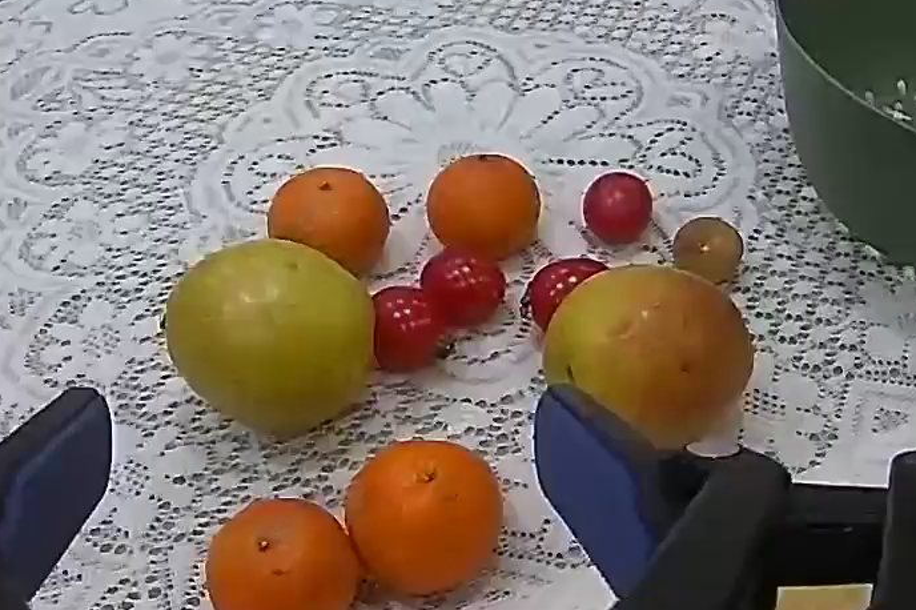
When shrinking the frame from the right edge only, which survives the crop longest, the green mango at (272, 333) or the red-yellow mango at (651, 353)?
the green mango
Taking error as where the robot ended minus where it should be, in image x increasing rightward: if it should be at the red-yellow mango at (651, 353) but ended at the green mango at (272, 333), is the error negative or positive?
negative
